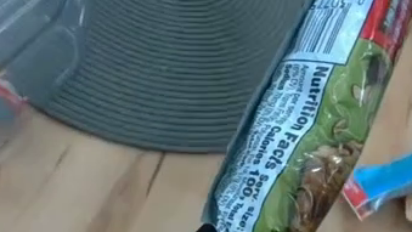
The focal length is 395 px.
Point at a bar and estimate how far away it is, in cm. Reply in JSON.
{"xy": [330, 132], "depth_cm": 8.8}
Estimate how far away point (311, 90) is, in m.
0.091
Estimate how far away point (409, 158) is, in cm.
29.1
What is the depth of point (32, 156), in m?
0.233
